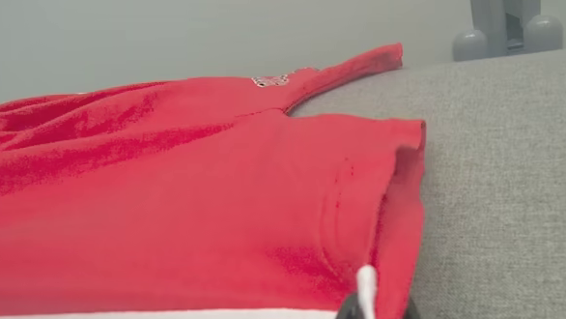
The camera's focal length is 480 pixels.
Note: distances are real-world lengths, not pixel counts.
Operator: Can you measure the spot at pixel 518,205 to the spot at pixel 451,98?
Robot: 9.3 centimeters
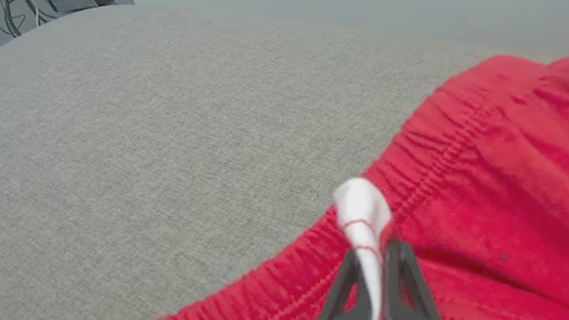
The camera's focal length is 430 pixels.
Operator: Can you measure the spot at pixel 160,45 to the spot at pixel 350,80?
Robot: 16.8 centimeters
